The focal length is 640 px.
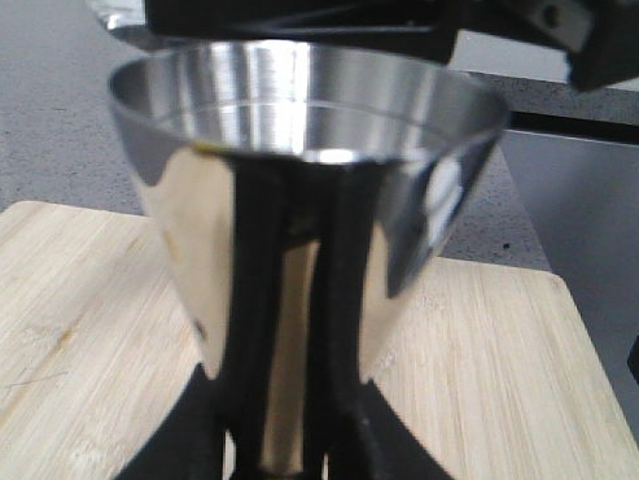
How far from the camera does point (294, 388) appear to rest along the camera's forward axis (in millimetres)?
81

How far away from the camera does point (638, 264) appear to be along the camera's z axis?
833 millimetres

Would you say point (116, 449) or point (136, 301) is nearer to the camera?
point (116, 449)

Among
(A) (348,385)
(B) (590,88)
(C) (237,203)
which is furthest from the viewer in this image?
(B) (590,88)

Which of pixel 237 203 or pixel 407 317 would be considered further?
pixel 407 317

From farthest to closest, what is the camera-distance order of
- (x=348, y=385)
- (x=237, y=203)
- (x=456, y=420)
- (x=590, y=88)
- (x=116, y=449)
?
(x=456, y=420)
(x=116, y=449)
(x=590, y=88)
(x=348, y=385)
(x=237, y=203)

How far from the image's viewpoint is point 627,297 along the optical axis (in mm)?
856

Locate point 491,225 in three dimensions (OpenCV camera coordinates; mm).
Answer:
(106, -9, 401)

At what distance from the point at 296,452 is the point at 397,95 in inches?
2.37

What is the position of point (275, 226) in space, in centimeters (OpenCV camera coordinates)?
(-0.5, -0.1, 6.5)

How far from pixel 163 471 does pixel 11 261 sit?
0.238 meters

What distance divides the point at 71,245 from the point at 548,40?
232 millimetres

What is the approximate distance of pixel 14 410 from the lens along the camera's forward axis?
20.5 cm

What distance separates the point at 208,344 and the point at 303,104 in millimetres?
51

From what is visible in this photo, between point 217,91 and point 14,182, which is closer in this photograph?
point 217,91

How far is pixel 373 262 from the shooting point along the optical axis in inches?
2.76

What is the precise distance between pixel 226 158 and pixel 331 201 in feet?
0.037

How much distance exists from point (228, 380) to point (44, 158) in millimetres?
382

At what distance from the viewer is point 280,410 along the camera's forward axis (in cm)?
8.3

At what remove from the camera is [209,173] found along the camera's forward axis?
63mm

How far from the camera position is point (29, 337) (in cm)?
23.6

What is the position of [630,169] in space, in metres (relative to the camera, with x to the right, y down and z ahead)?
(0.366, -0.084, 0.781)

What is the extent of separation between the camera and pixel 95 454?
19.4 cm
